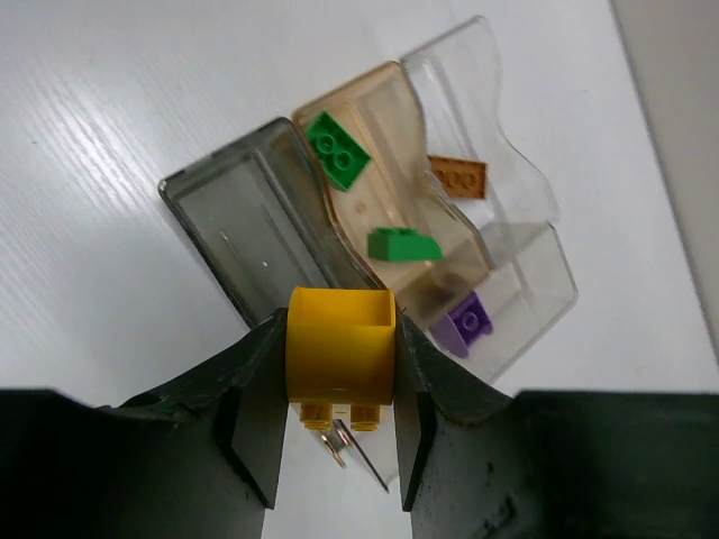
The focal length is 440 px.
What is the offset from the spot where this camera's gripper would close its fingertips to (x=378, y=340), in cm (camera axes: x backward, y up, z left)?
(2.0, -0.3, -1.1)

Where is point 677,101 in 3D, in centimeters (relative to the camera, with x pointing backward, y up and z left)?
(-45.5, 18.0, -33.2)

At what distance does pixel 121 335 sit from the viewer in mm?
272

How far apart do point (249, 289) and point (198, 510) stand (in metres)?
0.241

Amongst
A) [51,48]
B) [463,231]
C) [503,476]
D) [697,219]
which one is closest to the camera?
[503,476]

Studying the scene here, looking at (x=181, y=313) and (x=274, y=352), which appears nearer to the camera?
(x=274, y=352)

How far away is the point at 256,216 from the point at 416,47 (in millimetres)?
188

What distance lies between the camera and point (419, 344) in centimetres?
11.1

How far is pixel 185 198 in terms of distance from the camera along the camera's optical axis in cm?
28.1

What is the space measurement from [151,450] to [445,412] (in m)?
0.040

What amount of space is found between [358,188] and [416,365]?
0.830 feet

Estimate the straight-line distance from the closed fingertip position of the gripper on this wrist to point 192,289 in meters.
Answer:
0.173

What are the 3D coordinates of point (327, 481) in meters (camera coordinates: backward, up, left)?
(-0.345, -0.163, 0.025)

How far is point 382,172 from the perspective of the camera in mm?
342

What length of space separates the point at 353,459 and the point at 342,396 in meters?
0.249

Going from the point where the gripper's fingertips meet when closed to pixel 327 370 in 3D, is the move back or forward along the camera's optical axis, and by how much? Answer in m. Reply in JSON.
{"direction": "back", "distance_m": 0.020}

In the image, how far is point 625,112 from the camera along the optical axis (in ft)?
1.549

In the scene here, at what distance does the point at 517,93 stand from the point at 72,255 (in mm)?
377

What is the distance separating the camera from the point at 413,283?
0.360 m

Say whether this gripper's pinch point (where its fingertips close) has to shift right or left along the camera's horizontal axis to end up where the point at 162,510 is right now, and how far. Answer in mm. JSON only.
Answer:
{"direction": "left", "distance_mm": 21}

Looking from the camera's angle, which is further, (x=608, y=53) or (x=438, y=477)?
(x=608, y=53)

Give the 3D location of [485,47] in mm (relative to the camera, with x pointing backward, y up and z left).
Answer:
(-380, 196, -110)

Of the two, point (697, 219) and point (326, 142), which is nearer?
point (326, 142)

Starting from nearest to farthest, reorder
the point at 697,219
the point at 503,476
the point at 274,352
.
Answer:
the point at 503,476
the point at 274,352
the point at 697,219

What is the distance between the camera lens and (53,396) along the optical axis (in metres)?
0.039

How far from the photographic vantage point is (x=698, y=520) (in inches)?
1.12

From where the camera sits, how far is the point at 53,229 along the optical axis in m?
0.251
